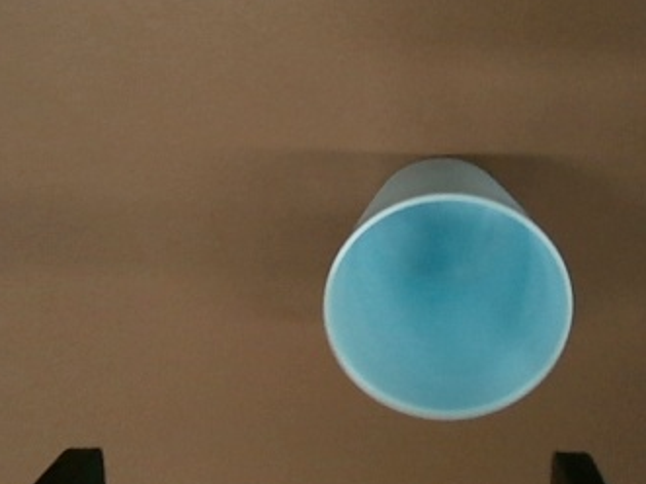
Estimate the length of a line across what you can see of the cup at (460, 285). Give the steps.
Actual span ~ 7.7 cm
Endpoints: (383, 402), (516, 202)
Apparent span = sqrt((516 - 383)**2 + (402 - 202)**2) = 240 px
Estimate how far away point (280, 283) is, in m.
0.320
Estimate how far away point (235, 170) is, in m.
0.305
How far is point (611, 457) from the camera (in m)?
0.341
